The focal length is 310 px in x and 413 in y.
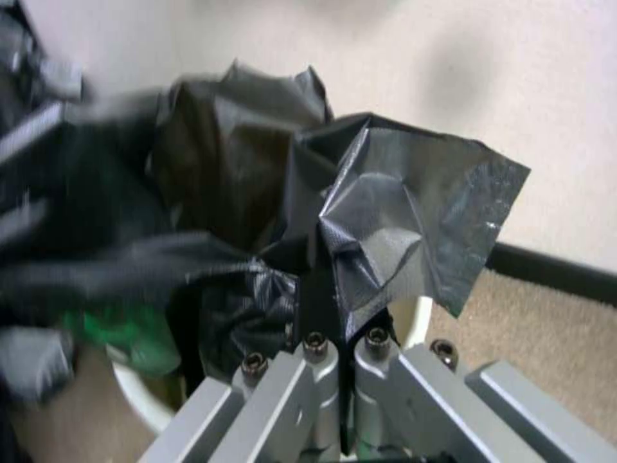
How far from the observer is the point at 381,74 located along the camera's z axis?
49.2 cm

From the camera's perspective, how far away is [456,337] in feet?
1.65

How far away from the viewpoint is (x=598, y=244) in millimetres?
538

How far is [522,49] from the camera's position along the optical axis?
42.0 cm

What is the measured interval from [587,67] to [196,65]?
0.60 metres

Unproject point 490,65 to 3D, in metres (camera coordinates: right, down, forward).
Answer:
(0.261, -0.180, 0.441)

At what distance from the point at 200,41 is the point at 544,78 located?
53.7cm

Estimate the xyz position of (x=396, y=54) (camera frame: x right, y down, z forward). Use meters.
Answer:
(0.135, -0.203, 0.469)

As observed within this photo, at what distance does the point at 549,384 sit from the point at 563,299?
5.45 inches

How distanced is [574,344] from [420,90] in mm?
386

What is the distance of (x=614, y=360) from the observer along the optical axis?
0.47 m

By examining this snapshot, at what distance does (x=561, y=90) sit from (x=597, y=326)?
0.30 m

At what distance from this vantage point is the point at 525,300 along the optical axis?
0.53 meters

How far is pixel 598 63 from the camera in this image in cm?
40.4

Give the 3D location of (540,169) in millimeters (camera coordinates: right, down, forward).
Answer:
(375, -78, 498)

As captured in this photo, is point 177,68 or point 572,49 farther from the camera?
point 177,68

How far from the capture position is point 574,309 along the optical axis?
1.706 ft

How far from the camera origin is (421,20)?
436 mm

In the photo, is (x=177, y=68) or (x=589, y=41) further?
(x=177, y=68)

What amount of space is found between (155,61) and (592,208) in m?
0.79

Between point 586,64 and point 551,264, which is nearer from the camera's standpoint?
point 586,64
